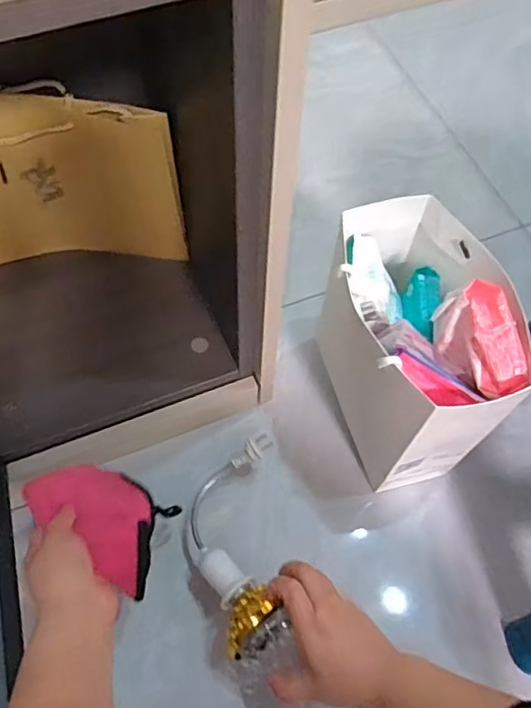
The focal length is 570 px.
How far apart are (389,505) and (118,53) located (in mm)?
566

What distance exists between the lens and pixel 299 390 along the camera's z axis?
740 mm

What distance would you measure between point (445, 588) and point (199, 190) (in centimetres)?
53.1

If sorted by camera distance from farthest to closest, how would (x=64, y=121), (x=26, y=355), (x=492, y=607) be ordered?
(x=26, y=355), (x=492, y=607), (x=64, y=121)

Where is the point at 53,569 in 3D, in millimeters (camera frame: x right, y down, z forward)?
(-161, 163, 414)

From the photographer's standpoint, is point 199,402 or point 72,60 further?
point 199,402

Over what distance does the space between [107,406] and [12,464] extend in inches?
4.84

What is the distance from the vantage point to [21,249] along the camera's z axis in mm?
700

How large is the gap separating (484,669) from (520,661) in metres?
0.045

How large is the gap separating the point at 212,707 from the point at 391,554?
0.250 meters

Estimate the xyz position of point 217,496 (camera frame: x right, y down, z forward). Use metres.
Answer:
(-0.057, 0.169, 0.654)

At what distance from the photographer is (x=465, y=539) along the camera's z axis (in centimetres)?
65.3

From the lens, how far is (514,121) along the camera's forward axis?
1020 mm

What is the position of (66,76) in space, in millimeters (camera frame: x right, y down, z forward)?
(-204, -282, 591)

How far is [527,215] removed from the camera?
1024mm

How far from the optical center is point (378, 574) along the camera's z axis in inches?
24.50

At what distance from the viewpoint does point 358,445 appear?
0.680 m

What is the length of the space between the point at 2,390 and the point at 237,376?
10.71 inches

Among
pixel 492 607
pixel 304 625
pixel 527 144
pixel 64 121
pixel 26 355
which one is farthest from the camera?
pixel 527 144

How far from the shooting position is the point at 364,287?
1.823ft

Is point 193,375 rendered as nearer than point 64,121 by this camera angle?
No

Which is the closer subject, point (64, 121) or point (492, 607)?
point (64, 121)

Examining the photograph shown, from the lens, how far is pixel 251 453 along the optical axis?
0.631 m
